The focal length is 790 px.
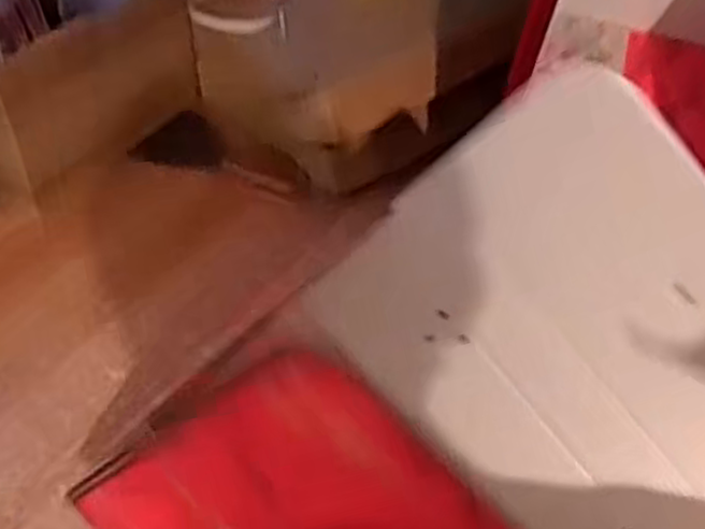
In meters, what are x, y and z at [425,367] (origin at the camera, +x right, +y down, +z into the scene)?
(0.049, 0.070, 0.530)

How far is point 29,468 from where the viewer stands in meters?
0.606

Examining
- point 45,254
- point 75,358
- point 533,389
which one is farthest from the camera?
point 45,254

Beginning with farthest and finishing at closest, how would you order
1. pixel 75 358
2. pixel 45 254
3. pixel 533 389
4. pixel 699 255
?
pixel 45 254 > pixel 75 358 > pixel 533 389 > pixel 699 255

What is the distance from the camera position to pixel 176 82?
2.778 feet

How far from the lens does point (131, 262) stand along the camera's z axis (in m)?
0.746

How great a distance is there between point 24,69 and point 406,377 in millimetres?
441

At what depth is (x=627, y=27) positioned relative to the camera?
0.845 metres

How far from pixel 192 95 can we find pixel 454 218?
496 millimetres

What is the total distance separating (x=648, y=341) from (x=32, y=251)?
56.1 centimetres

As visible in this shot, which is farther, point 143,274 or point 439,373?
point 143,274

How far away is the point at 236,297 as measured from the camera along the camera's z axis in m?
0.728

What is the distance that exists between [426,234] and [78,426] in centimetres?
34.3

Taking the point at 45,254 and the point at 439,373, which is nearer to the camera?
the point at 439,373

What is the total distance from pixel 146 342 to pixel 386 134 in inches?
12.55

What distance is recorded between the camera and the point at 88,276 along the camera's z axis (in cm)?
73.0

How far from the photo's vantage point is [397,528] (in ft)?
0.904

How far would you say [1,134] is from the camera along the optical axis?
70.4cm

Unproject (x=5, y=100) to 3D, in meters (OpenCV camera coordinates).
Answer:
(-0.298, -0.141, 0.690)

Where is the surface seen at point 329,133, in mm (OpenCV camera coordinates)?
(-21, -123, 752)

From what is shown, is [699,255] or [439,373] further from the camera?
[439,373]

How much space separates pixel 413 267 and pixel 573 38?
44.5cm

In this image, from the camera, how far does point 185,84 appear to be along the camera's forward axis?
2.803ft
